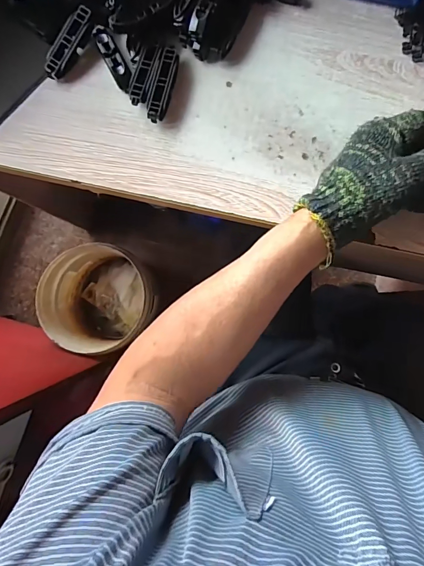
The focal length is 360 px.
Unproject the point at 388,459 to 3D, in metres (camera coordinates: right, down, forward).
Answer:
(0.142, 0.140, 0.294)

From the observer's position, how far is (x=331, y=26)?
14.07 inches

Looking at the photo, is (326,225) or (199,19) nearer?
(326,225)

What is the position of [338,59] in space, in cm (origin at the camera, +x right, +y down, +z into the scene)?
(13.7, -24.3, 35.8)

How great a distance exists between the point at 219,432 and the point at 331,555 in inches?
7.89

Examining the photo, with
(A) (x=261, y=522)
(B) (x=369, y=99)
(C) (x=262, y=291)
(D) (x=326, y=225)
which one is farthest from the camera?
(B) (x=369, y=99)

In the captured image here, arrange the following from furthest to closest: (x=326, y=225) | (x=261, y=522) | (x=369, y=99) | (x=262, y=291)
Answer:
(x=369, y=99), (x=262, y=291), (x=326, y=225), (x=261, y=522)

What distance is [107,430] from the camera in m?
0.29

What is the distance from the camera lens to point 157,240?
1.17 metres

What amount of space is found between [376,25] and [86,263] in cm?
90.1

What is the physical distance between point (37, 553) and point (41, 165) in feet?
1.05

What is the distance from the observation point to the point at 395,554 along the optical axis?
0.22 meters

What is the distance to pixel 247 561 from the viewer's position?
0.694 ft

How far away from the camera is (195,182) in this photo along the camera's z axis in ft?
1.20

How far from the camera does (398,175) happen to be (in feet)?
0.84

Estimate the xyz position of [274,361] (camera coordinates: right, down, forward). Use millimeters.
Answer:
(84, 102, 486)

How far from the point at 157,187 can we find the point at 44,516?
10.73 inches

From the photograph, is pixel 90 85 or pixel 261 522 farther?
pixel 90 85

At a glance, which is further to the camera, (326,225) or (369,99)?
(369,99)

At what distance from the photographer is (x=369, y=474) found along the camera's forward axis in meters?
0.28

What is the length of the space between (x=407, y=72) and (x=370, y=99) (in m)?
0.05

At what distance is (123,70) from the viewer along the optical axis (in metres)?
0.35

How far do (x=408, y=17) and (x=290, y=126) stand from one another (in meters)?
0.18
